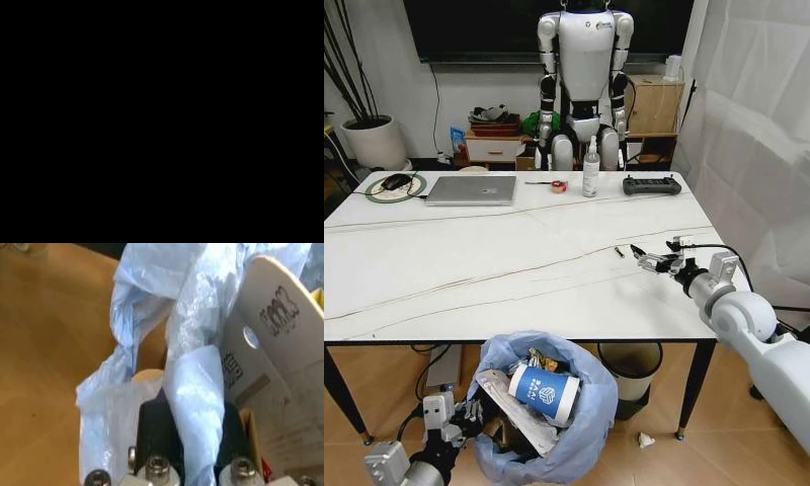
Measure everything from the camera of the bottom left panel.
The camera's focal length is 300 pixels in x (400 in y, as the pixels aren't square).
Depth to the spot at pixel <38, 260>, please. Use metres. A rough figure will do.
1.23 metres
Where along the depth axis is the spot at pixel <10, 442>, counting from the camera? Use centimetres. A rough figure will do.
83 centimetres
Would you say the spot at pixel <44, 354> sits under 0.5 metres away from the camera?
no
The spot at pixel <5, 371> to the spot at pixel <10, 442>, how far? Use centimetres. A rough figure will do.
19 centimetres
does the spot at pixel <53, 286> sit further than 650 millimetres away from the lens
yes
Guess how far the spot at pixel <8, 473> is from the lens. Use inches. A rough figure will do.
31 inches
